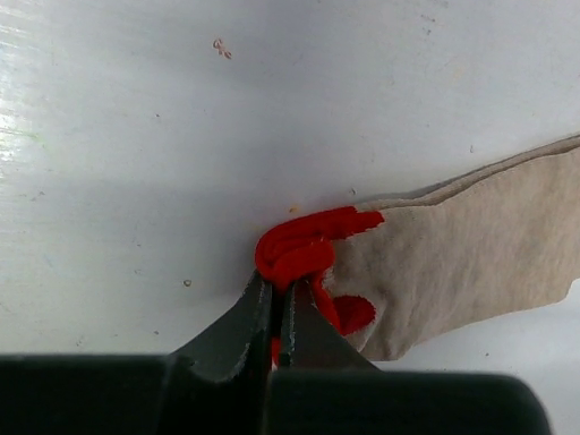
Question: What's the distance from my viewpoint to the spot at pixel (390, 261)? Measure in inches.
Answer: approx. 6.7 in

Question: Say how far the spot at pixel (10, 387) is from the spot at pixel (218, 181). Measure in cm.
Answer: approx. 10.7 cm

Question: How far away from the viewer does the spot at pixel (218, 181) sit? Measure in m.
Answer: approx. 0.137 m

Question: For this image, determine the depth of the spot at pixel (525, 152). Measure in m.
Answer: approx. 0.174 m

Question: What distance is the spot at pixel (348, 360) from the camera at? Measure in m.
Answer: approx. 0.077 m

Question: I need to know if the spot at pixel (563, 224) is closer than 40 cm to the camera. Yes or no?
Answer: yes

